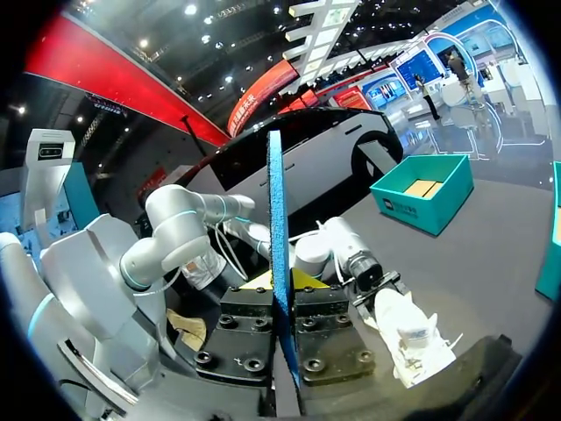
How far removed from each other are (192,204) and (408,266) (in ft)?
2.052

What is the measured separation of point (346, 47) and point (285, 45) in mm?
2714

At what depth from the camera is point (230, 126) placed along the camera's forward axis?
606.6 cm

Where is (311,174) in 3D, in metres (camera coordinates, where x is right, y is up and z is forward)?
(0.399, 0.416, 2.690)

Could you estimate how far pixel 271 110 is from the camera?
612.0 centimetres

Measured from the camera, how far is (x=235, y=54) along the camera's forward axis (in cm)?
436.6

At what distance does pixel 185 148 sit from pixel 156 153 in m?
1.200

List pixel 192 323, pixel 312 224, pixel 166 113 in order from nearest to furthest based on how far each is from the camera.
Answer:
pixel 192 323 < pixel 312 224 < pixel 166 113

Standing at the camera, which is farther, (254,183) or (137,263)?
(254,183)

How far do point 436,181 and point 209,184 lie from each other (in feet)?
8.951

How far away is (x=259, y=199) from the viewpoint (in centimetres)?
270.4

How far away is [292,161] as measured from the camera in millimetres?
2632

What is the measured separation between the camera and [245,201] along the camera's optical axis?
29.93 inches

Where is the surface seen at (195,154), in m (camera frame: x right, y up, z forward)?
(-3.025, 1.614, 5.652)

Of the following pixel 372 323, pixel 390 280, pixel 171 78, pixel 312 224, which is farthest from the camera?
pixel 171 78

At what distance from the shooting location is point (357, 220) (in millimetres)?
879

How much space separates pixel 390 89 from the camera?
17.785 feet

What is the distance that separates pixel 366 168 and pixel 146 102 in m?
5.973

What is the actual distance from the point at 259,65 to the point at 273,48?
0.824 meters

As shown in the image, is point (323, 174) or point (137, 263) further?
point (323, 174)

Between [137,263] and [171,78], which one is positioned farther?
[171,78]

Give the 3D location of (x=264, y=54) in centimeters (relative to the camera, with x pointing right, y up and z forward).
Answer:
(-68.8, 505.9, 488.1)

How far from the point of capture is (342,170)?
2.720 meters
